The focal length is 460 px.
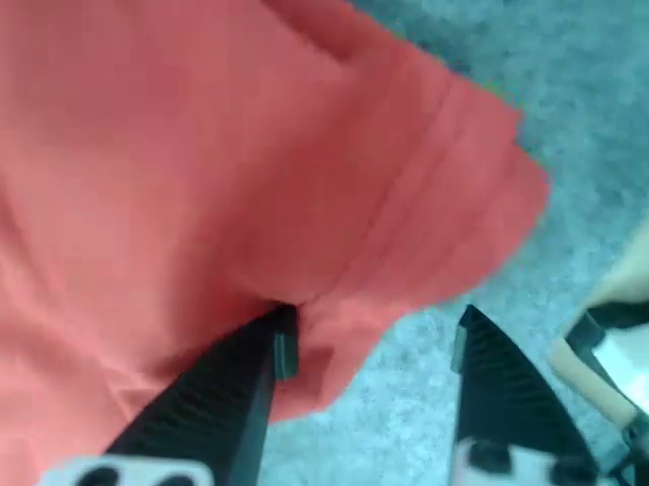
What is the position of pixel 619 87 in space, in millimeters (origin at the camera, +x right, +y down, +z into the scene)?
(61, -32, 94)

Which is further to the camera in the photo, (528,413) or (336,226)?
(336,226)

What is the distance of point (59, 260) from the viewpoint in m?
0.105

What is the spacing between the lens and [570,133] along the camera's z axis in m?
0.099

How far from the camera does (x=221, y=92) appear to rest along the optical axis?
8.6 centimetres

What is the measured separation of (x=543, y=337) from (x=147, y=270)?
112 millimetres

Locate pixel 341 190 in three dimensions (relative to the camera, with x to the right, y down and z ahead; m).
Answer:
(0.004, -0.012, 0.101)

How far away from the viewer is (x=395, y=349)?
0.135m

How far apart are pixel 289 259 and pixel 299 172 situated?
24mm

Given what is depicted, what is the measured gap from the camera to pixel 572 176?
0.105m

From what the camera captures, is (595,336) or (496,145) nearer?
(496,145)

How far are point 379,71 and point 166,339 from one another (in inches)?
3.21

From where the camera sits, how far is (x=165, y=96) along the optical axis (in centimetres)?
8.8

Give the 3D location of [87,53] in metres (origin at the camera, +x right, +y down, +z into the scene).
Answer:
(-0.043, -0.035, 0.084)

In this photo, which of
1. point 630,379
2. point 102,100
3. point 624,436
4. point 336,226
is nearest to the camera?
point 102,100

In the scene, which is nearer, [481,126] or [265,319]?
[481,126]

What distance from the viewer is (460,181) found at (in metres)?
0.099

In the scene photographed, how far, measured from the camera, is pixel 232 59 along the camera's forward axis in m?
0.083

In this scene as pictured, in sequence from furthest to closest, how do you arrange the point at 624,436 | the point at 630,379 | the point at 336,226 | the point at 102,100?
the point at 624,436
the point at 630,379
the point at 336,226
the point at 102,100

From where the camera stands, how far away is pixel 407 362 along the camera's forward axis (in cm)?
13.9

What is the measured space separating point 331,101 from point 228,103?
0.019 metres

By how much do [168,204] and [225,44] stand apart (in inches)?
1.39

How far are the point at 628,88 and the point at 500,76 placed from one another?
28mm
